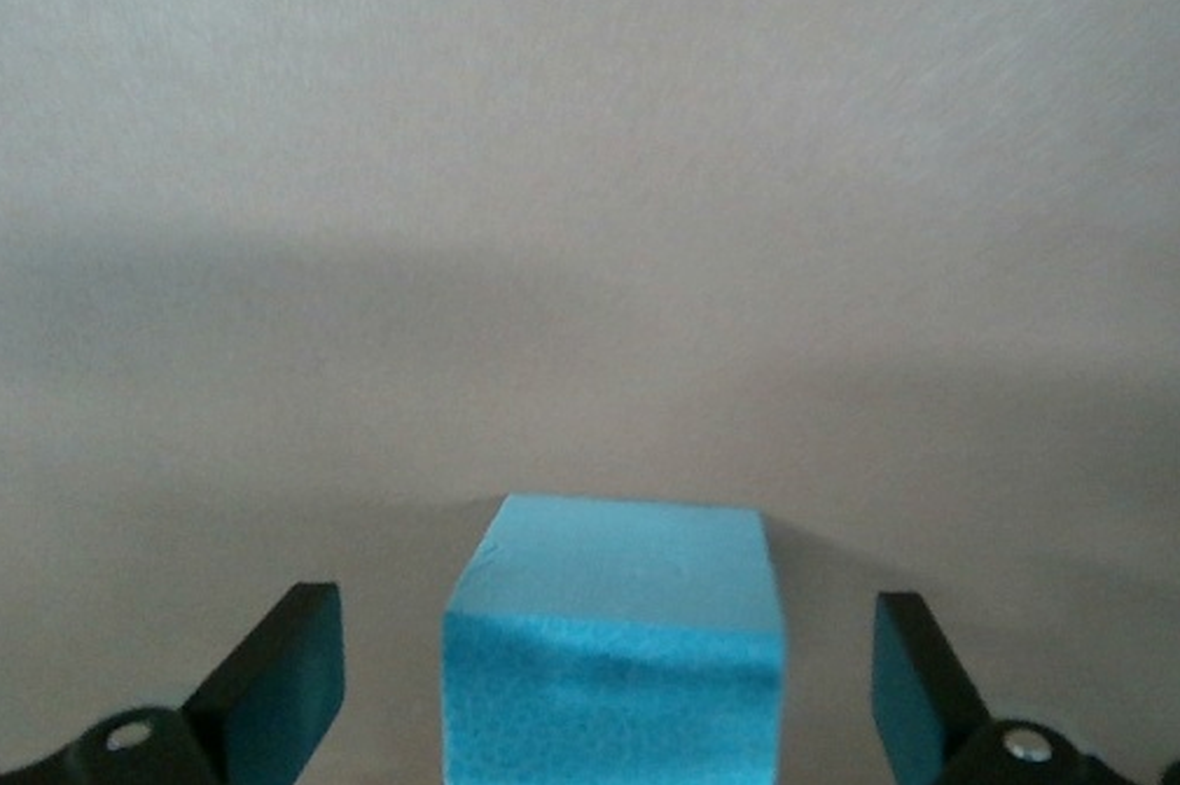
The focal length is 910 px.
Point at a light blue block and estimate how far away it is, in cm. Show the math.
Pixel: (608, 629)
Edges: (445, 670), (781, 670)
Apparent size = 781 - 445 = 336 px
Real size ~ 5.6 cm
Depth = focal length * real size / apparent size = 910 * 5.6 / 336 = 15.2 cm
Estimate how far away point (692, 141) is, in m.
0.199
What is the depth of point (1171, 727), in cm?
21.1
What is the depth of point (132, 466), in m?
0.213
